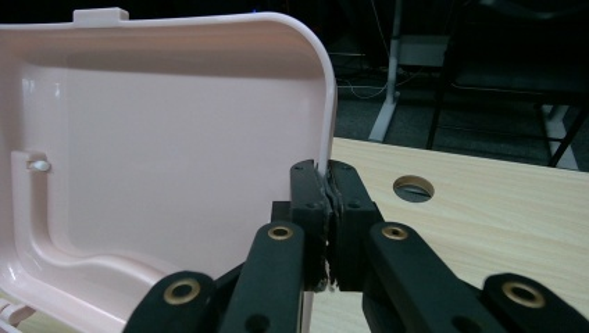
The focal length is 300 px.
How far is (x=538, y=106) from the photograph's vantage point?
148.7 cm

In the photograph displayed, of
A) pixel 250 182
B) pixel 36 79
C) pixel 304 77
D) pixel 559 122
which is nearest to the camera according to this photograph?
pixel 304 77

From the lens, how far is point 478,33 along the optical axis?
0.922 metres

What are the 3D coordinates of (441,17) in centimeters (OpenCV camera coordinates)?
(80.1, -81.4, 162.2)

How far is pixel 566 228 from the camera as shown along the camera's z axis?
0.316m

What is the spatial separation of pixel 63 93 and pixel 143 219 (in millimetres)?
99

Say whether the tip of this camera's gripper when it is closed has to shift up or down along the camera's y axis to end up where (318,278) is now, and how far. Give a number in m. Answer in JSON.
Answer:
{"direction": "down", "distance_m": 0.021}

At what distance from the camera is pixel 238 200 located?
0.148 metres

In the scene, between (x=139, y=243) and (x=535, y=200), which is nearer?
(x=139, y=243)

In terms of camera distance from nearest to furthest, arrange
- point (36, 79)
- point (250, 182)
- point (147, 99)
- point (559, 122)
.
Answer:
point (250, 182)
point (147, 99)
point (36, 79)
point (559, 122)

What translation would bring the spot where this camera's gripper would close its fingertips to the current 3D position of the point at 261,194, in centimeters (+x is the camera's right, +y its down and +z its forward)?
(-2.4, 0.5, 2.8)

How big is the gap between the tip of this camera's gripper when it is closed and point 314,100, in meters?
0.035

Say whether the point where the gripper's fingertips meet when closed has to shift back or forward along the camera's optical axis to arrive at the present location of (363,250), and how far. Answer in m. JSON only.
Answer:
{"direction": "back", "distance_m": 0.037}

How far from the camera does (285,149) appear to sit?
0.424 feet

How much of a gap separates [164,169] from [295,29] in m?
0.112

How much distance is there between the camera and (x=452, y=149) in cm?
136.8

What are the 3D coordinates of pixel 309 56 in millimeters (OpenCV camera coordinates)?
(6, -42, 115)

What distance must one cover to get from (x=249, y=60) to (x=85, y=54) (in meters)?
0.118

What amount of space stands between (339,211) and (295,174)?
2.1 cm

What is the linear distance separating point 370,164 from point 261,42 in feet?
1.103

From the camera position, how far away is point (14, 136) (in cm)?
19.6

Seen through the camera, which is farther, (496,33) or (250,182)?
(496,33)

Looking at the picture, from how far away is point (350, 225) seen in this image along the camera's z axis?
77 mm

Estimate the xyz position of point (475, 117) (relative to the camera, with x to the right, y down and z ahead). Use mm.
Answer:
(929, -254, 1525)

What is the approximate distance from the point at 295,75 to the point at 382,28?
1786 mm

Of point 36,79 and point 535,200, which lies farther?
point 535,200

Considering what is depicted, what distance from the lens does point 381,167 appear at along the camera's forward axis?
0.420 meters
